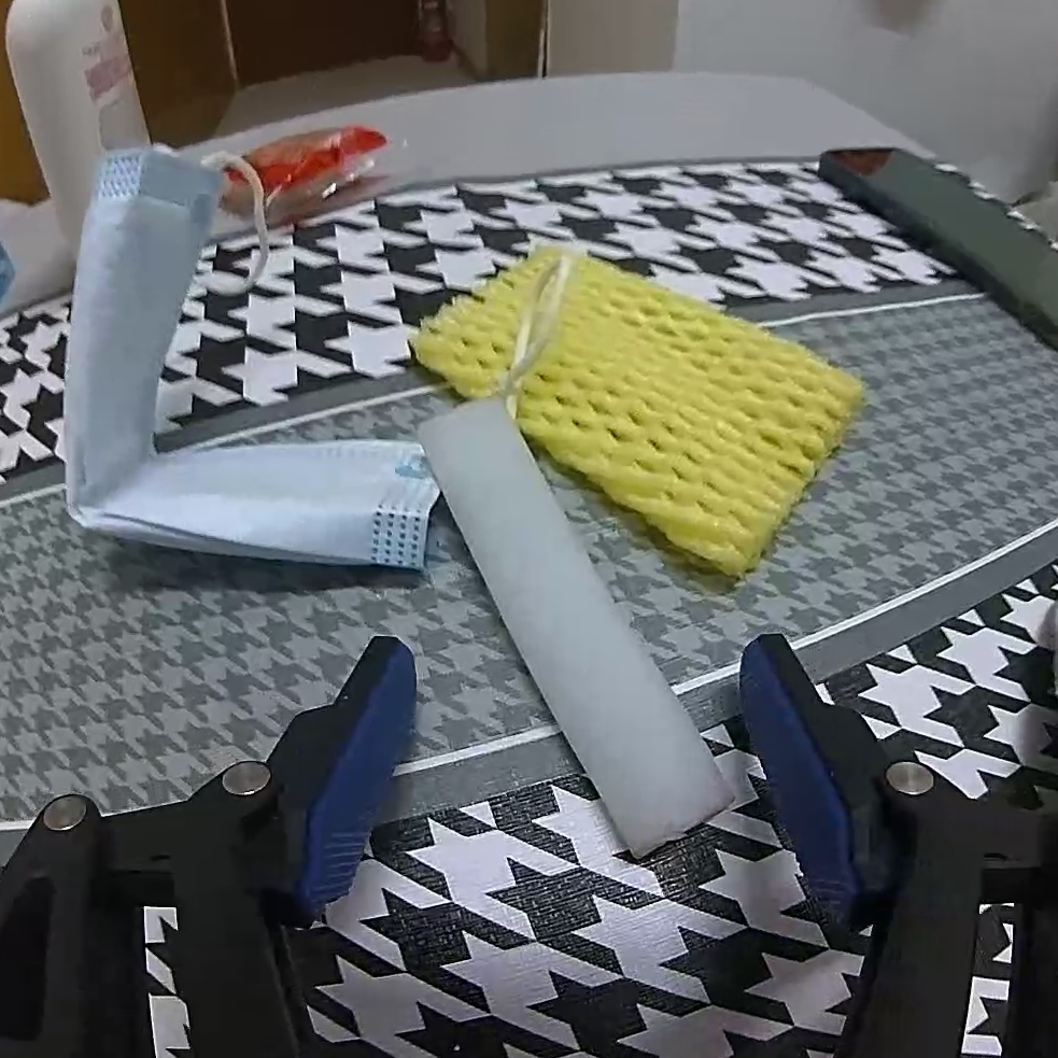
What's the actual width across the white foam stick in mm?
21 mm
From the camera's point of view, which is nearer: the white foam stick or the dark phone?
the white foam stick
